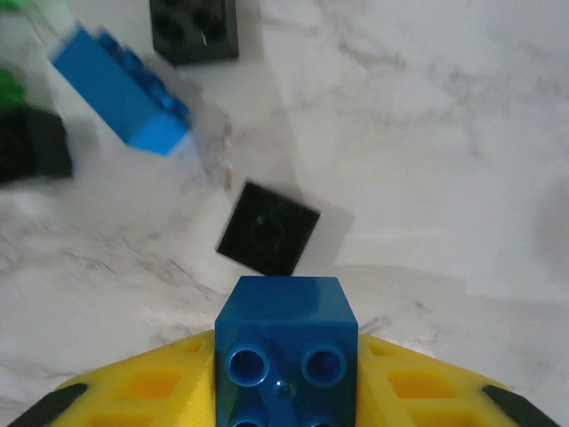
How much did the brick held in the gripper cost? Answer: The photo can't tell that.
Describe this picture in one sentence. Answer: A yellow gripper with dark tips holds a blue toy brick above a white marble-patterned surface, where black, blue and green bricks are scattered.
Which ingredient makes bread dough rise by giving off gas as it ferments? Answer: Yeast
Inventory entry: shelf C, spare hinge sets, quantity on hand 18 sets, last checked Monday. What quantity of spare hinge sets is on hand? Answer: 18 sets
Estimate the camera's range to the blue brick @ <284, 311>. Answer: 8.5 centimetres
